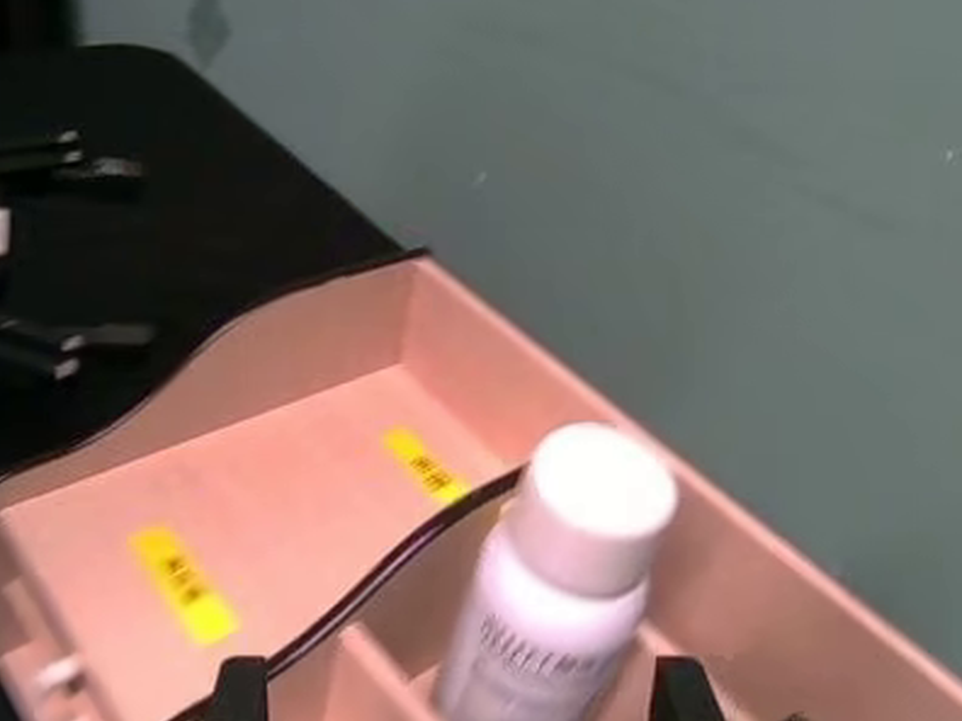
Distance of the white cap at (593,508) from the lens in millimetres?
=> 211 mm
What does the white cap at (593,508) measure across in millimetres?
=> 33 mm
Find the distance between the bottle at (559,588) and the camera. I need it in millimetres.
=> 222 mm
